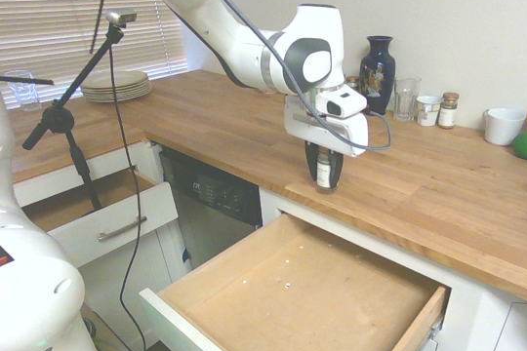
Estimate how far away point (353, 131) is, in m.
0.687
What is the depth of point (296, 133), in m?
0.807
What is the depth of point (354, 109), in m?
0.679
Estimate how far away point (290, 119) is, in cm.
80.1
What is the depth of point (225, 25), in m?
0.595
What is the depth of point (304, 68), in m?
0.590
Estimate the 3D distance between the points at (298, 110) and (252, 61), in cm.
17.5
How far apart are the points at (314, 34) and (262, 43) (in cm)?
8.6
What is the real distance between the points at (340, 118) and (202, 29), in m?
0.268
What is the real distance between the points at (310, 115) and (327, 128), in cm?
4.0
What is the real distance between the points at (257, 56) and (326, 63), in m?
0.113
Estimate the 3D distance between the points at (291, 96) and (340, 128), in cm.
14.6
